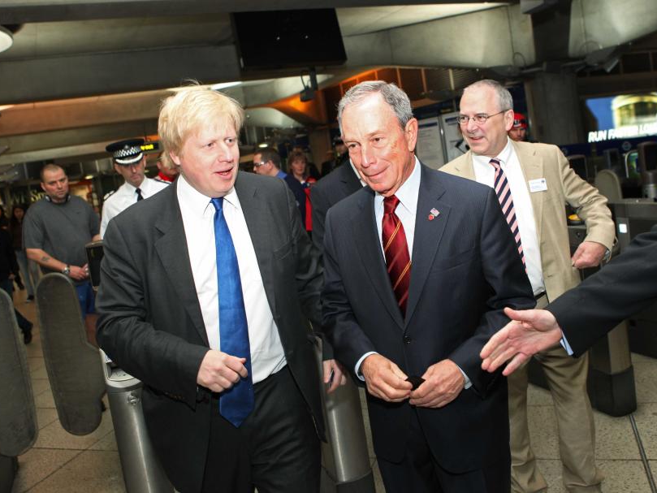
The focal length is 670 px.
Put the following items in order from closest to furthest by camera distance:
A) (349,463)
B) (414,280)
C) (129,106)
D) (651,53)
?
(414,280) < (349,463) < (129,106) < (651,53)

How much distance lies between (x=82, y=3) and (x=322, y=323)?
17.9 ft

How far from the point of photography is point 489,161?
289 centimetres

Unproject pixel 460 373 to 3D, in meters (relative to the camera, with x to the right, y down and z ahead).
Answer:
(0.36, 0.35, 1.82)

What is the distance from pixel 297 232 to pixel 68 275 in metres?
3.86

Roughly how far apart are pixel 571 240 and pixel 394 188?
105 inches

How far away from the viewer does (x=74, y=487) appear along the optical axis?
390 cm

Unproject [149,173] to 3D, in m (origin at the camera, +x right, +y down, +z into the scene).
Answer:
(-8.47, -3.47, 31.91)

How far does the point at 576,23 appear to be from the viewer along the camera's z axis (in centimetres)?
1118

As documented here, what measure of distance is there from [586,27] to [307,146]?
1021 centimetres

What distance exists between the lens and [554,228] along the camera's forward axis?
2.80m

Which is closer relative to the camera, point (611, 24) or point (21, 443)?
point (21, 443)

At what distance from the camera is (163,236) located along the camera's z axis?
79.0 inches

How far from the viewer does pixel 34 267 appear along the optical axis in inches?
393

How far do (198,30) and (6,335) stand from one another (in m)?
7.58

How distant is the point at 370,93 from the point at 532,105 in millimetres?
11103

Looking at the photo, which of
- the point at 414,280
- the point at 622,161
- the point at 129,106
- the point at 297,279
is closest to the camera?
the point at 414,280

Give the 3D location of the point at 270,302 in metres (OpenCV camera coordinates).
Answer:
(-0.18, 0.17, 2.05)

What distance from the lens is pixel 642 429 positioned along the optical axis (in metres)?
3.64

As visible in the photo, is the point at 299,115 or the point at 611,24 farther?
the point at 299,115

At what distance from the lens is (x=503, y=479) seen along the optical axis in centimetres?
200

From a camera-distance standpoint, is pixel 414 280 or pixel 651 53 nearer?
pixel 414 280

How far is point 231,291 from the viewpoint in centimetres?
201
